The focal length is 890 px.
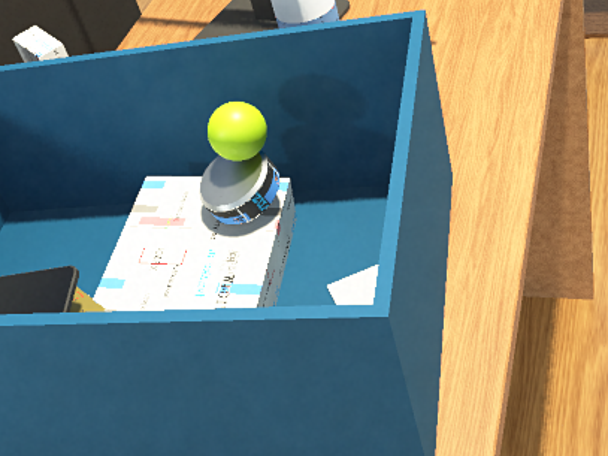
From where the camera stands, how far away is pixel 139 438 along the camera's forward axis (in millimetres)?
777

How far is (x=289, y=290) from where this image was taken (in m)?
0.955

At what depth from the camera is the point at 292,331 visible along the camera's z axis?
2.087ft

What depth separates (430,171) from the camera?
2.809 ft

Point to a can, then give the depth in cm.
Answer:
[239,187], 92.1 cm

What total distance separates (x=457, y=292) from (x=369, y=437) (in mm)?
238

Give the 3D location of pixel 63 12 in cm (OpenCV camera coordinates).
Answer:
(-42.9, -38.4, 156.0)

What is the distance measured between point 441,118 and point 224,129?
9.37 inches

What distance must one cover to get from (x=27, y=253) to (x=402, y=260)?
1.991 ft

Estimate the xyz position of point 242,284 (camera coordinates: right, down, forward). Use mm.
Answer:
(-61, 57, 885)

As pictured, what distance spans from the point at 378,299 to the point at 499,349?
0.263 m

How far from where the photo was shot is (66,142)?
3.536ft

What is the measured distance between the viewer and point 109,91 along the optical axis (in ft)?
3.316

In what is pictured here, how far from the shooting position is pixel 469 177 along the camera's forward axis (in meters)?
1.025

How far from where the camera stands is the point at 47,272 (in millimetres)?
825
